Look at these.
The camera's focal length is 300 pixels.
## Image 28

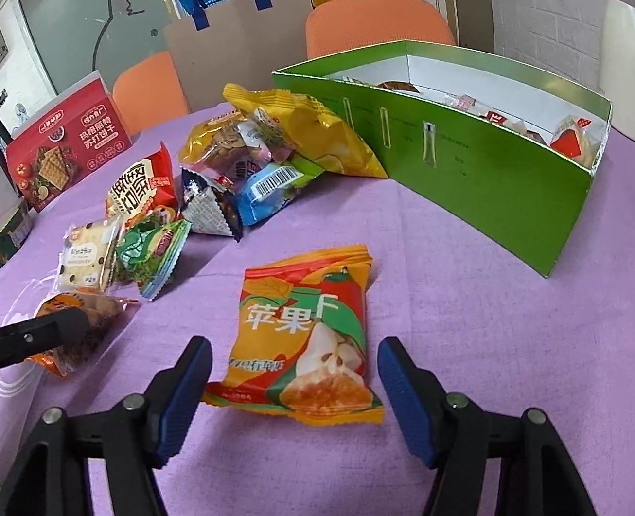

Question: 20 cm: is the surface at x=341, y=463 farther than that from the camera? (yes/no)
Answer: no

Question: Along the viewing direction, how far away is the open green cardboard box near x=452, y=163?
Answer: 15.1 cm

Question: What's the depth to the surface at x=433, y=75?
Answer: 31.4 cm

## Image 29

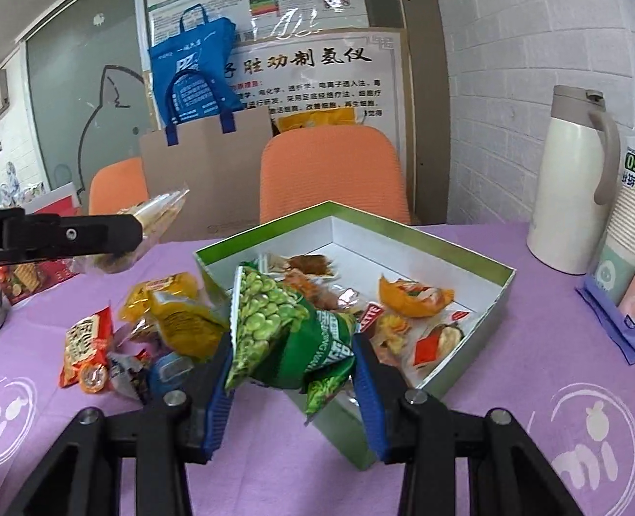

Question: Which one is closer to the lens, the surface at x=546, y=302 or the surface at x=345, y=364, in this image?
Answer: the surface at x=345, y=364

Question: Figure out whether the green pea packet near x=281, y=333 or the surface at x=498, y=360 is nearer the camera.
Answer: the green pea packet near x=281, y=333

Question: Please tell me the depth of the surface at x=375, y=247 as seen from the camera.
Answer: 38.6 cm

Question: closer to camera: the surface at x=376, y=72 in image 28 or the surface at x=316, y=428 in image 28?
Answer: the surface at x=316, y=428 in image 28

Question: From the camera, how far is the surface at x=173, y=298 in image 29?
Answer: 24.1 cm

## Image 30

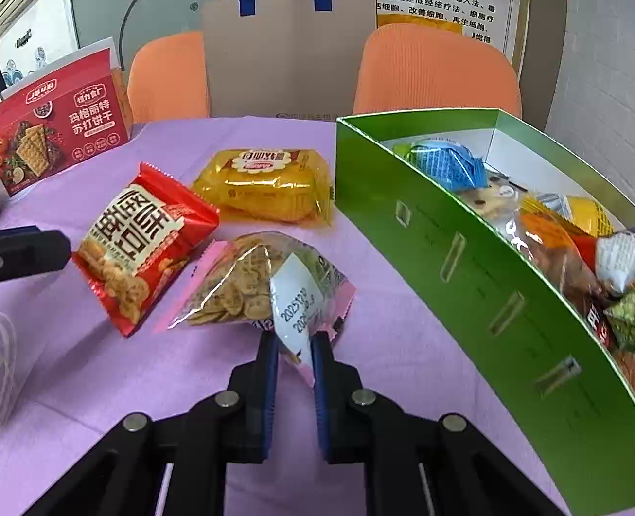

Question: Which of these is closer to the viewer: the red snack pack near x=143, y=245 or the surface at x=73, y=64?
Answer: the red snack pack near x=143, y=245

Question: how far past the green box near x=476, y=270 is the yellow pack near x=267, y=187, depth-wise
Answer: 6.4 cm

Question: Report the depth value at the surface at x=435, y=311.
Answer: 15.4 cm

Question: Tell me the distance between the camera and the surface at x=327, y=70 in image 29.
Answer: 85.8 cm

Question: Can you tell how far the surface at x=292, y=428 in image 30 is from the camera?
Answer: 11.4 cm

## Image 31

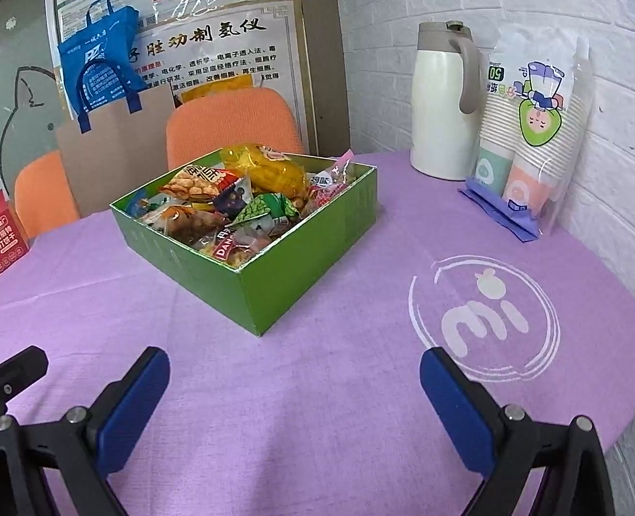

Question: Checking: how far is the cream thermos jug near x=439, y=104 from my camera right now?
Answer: 38.0 cm

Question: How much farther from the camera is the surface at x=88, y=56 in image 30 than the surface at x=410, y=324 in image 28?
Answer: 11.6 cm

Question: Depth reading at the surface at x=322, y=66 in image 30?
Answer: 58.9 cm

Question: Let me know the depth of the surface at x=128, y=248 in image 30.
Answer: 15.7 cm

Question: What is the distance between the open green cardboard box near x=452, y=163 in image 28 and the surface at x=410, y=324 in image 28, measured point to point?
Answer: 9.2 cm

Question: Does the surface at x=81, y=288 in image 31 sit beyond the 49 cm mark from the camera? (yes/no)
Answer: no

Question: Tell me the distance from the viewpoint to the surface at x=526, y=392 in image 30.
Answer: 10.1 cm

